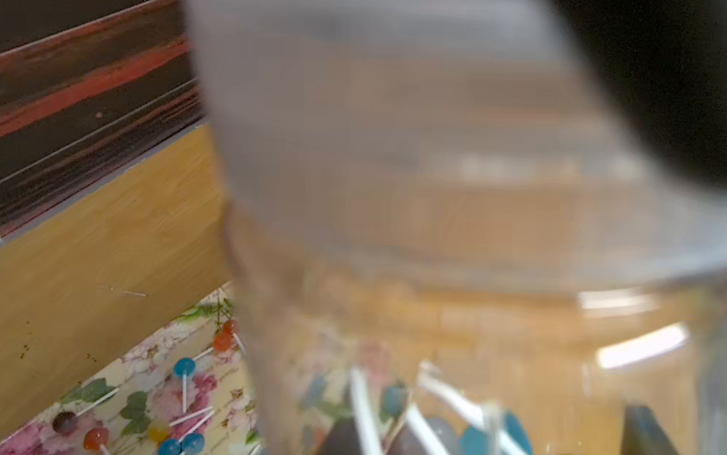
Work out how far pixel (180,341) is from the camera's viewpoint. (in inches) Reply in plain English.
Seen from the camera, pixel (180,341) lies at a depth of 18.7 inches.
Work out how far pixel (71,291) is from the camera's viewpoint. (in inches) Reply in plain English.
Seen from the camera, pixel (71,291) lies at a depth of 21.0 inches.
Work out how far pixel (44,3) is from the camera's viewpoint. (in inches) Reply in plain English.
Seen from the camera, pixel (44,3) lies at a depth of 21.3 inches.
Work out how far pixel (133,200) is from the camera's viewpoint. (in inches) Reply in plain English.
Seen from the camera, pixel (133,200) lies at a depth of 24.1 inches.
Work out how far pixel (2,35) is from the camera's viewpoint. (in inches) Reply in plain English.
Seen from the camera, pixel (2,35) lies at a depth of 20.7 inches.
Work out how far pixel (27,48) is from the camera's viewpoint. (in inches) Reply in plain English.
Seen from the camera, pixel (27,48) lies at a depth of 21.5 inches.
